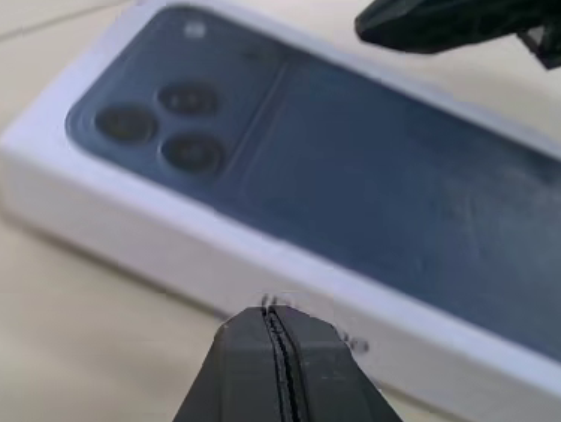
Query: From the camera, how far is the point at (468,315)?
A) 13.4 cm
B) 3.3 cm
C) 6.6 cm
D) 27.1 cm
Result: A
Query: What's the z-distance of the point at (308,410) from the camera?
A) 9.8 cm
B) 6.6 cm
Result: B
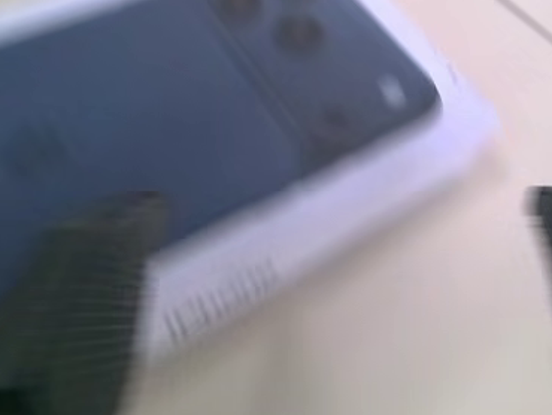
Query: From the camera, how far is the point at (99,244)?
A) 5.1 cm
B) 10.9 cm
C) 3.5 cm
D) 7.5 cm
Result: D
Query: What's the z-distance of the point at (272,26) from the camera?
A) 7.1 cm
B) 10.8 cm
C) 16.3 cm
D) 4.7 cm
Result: C
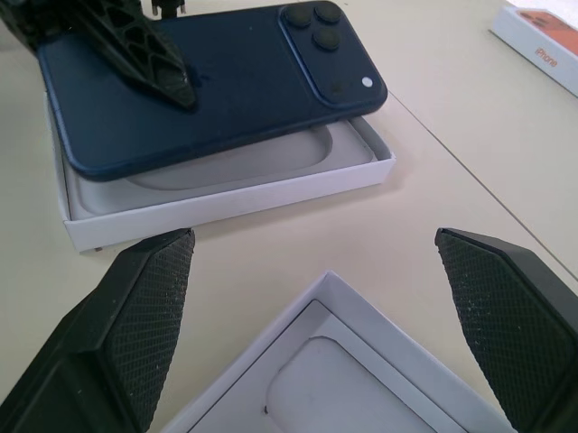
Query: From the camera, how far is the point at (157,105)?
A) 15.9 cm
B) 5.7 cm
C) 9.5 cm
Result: A
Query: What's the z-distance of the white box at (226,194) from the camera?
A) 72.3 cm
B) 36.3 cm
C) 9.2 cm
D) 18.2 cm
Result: D
